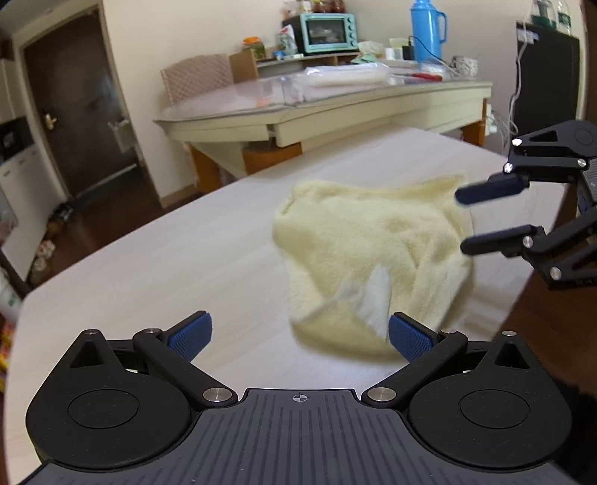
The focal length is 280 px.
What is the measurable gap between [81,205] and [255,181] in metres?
2.996

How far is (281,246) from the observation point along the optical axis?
27.6 centimetres

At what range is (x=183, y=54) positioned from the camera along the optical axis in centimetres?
131.9

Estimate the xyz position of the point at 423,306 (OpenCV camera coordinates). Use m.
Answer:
(0.087, 0.042, 0.179)

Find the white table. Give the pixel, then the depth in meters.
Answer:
(168, 268), 0.278 meters

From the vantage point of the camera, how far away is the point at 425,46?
2.530ft

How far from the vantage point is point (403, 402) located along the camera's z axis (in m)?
0.058

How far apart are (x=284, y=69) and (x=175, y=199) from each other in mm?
1194

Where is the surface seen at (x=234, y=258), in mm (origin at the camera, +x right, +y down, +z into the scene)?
(-64, 12, 273)

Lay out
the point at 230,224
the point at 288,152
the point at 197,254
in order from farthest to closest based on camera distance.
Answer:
the point at 288,152
the point at 230,224
the point at 197,254

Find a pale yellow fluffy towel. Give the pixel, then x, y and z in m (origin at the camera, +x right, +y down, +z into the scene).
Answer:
[369, 257], at (0.056, 0.009, 0.218)

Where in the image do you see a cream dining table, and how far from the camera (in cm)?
(335, 108), 43.9 cm

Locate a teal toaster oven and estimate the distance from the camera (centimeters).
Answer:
[328, 31], 147.3 centimeters

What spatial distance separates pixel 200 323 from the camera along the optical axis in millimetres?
128

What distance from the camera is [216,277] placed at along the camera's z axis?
255mm

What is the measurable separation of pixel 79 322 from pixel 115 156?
122.71 inches

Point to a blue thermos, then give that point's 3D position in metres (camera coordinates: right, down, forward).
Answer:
[425,30], at (0.517, -0.884, 0.796)

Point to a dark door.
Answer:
[74, 112]

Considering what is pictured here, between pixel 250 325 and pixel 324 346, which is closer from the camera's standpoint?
pixel 324 346

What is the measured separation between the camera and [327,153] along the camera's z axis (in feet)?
1.497

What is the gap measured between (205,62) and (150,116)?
1.574 feet

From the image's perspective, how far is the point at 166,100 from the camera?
143.4 cm

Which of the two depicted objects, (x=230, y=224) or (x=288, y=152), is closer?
(x=230, y=224)
